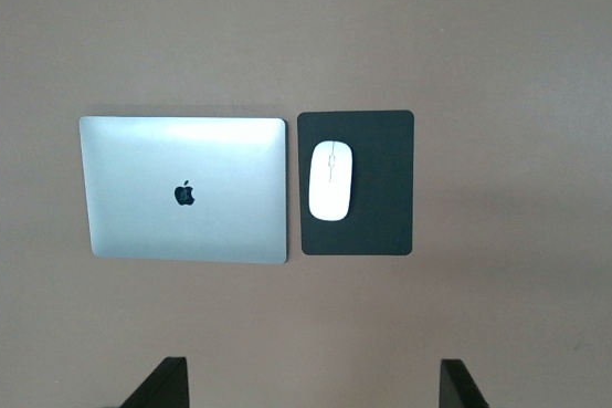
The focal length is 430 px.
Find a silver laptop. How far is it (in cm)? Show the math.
Position in the image: (183, 189)
Opposite edges: (86, 188), (285, 190)
Apparent span = √((285 - 86)² + (190 - 188)²) = 199 px
True span ≈ 30.4 cm
Distance from the camera = focal length · true span / apparent span = 430 · 30.4 / 199 = 65.7 cm
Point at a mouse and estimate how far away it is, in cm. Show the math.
Position in the image: (330, 167)
Opposite edges: (328, 220), (332, 141)
Apparent span = √((332 - 328)² + (220 - 141)²) = 79 px
True span ≈ 11.3 cm
Distance from the camera = focal length · true span / apparent span = 430 · 11.3 / 79 = 61.5 cm
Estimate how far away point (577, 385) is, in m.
0.662
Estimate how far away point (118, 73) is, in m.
0.609
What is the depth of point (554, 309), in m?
0.640
